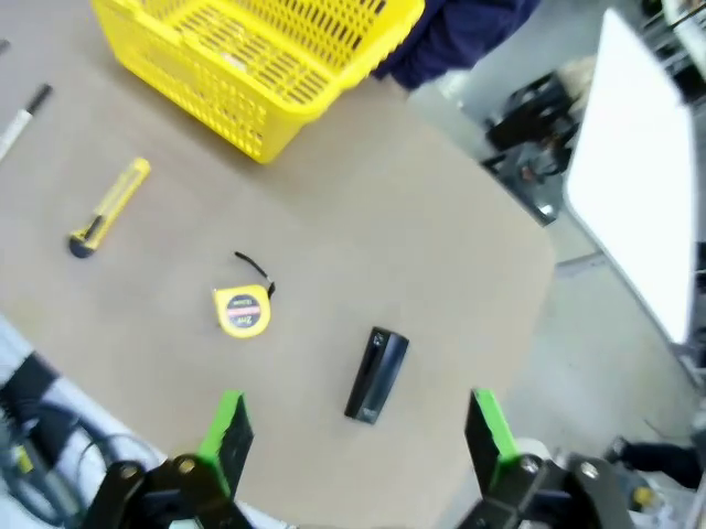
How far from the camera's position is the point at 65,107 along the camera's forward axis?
40.8cm

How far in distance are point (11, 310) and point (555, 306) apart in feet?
6.916

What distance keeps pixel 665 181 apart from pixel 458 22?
907 mm

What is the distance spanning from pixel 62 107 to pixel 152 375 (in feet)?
1.245

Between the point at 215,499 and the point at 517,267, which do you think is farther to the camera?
the point at 517,267

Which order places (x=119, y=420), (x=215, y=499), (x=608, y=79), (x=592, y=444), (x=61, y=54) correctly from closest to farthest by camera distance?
1. (x=215, y=499)
2. (x=119, y=420)
3. (x=61, y=54)
4. (x=608, y=79)
5. (x=592, y=444)

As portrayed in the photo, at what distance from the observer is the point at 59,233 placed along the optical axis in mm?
389

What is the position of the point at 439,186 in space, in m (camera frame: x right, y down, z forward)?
(0.129, -0.130, 0.581)

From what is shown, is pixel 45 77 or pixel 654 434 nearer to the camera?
pixel 45 77

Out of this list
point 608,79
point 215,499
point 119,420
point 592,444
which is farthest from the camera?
point 592,444

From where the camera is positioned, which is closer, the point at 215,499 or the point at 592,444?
the point at 215,499

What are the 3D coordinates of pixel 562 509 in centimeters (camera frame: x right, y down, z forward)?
(5.4, 6.1, 8.1)

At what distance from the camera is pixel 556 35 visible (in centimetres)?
244.3

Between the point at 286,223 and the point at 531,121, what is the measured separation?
1723 mm

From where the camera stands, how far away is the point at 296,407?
0.456 metres

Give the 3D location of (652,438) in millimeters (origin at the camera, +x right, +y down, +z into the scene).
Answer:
(2101, 1154, 2077)

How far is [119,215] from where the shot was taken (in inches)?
16.52

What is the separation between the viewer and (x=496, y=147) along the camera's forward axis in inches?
75.45

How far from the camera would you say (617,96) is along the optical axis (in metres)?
0.926

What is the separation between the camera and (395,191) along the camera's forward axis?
0.553 m

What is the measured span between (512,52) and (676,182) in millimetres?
1606

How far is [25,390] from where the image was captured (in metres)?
0.436

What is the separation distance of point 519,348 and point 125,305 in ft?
1.825
